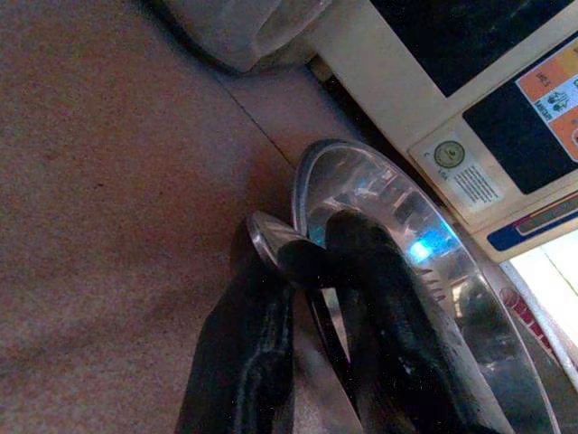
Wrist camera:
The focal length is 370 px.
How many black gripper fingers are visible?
Two
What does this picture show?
A close view of two black gripper fingers at a shiny metal object on a speckled surface, with a pale appliance-like box with dark panels and stickers at the upper right.
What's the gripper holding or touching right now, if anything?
A shiny metal object
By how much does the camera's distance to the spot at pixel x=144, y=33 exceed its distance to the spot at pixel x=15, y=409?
From the camera, the spot at pixel x=144, y=33 is more distant than the spot at pixel x=15, y=409 by 8.6 centimeters.
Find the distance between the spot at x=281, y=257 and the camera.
In camera coordinates, the spot at x=281, y=257 has a depth of 8.0 centimeters.
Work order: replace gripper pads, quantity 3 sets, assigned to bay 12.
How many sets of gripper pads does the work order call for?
The work order calls for 3 sets of gripper pads.
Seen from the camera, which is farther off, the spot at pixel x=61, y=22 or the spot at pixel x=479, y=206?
From the camera's viewpoint, the farther of the spot at pixel x=61, y=22 and the spot at pixel x=479, y=206 is the spot at pixel x=479, y=206.
